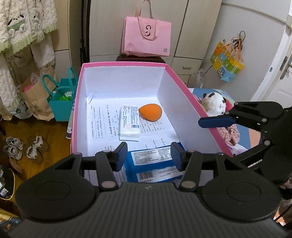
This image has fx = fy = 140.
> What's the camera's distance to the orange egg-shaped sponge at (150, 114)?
0.315 meters.
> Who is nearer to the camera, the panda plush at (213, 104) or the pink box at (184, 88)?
The pink box.
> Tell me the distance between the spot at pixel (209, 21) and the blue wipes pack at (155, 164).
1.243 meters.
